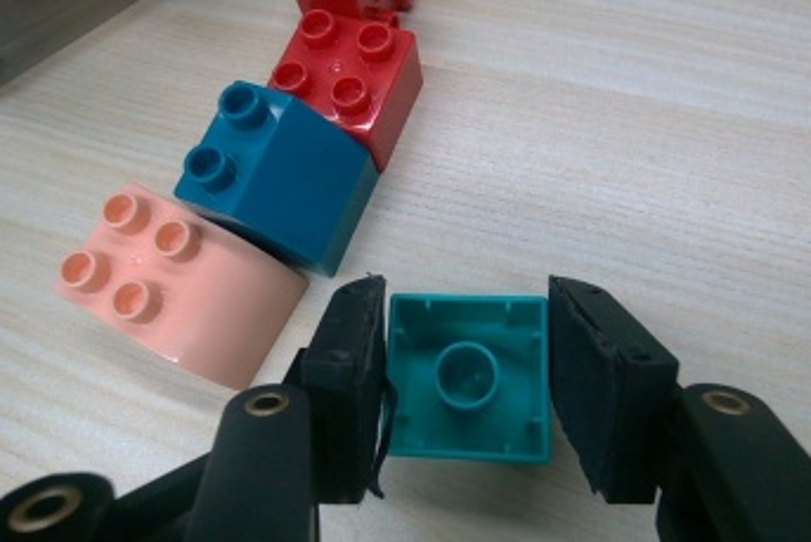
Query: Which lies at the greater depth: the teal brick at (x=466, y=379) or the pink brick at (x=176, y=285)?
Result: The pink brick
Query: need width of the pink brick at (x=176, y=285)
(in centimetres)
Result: 3.1cm
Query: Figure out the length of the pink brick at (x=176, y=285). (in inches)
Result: 2.0in
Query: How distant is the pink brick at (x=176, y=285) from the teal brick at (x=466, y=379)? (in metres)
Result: 0.070m
